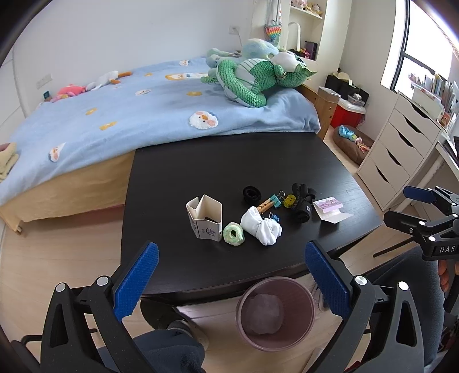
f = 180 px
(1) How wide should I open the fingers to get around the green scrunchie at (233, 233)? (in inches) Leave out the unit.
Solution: 1.3
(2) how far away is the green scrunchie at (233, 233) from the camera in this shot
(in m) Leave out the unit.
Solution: 0.289
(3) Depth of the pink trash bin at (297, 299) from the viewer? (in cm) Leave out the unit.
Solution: 43.2
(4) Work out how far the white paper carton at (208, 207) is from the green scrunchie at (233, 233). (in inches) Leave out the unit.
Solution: 2.4
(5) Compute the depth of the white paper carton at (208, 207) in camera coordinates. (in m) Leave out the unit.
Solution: 0.274
